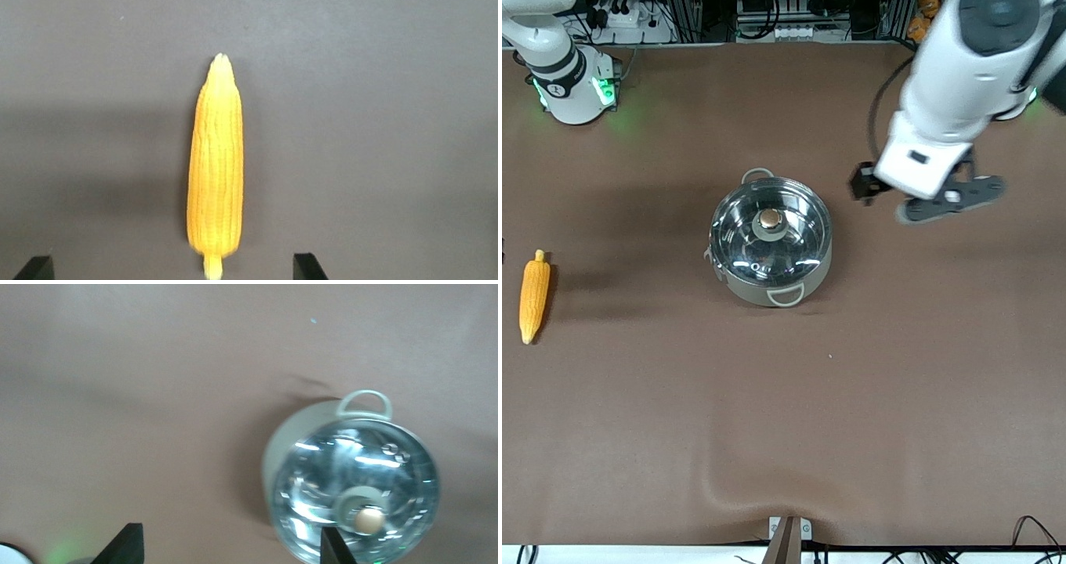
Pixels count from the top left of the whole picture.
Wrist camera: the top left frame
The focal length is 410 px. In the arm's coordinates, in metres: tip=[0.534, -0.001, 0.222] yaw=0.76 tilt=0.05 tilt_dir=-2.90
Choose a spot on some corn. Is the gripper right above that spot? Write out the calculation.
Corn: at (217, 157)
Spot straight below the gripper: (195, 162)
Error right in the picture ≈ 0.018 m
Error up in the picture ≈ 0.005 m
Picture right, in the arm's axes = (cos(yaw), sin(yaw)) = (cos(0.76), sin(0.76)) = (0.725, 0.689)
Picture up, in the arm's axes = (-sin(yaw), cos(yaw)) = (-0.689, 0.725)
Move = error right · picture right + error up · picture up = 0.018 · (0.725, 0.689) + 0.005 · (-0.689, 0.725) = (0.010, 0.016) m
Goal = tip + move = (0.534, -0.001) + (0.010, 0.016) = (0.544, 0.015) m
Distance to move = √(0.010² + 0.016²) = 0.019 m
Lined up (within 0.02 m)? 0.019 < 0.02, so yes
